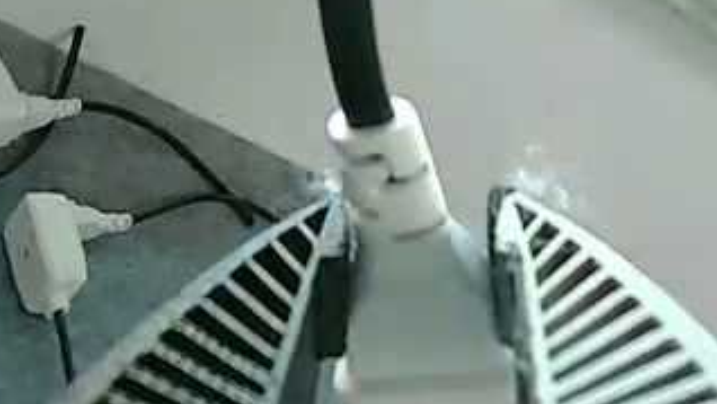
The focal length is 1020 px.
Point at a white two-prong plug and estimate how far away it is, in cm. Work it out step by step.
Position in the image: (43, 233)
Edges: (14, 213), (87, 269)
Apparent size = √((87 − 14)² + (269 − 213)²) = 92 px
Actual size ≈ 4.1 cm
Distance from the camera = focal length × actual size / apparent size = 1020 × 4.1 / 92 = 45.5 cm
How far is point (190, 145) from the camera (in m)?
0.59
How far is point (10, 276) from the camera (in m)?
0.47
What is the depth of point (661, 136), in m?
0.61
